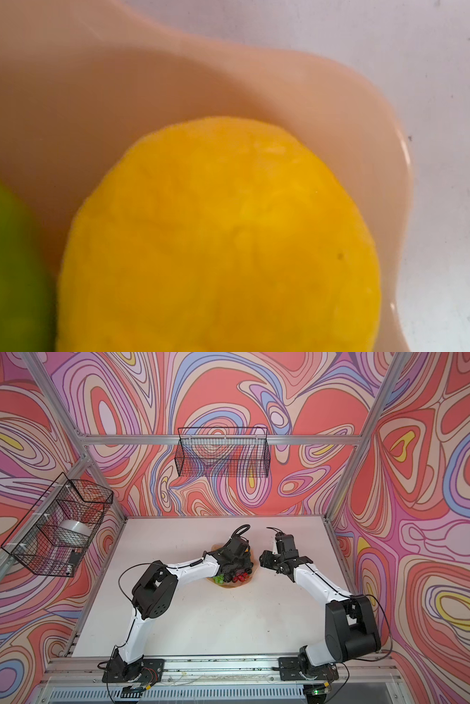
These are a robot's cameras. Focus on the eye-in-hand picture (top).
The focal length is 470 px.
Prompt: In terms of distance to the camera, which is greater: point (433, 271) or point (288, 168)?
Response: point (433, 271)

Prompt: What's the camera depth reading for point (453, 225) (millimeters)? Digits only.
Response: 183

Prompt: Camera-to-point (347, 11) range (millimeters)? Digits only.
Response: 176

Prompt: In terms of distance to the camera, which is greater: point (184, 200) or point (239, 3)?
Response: point (239, 3)

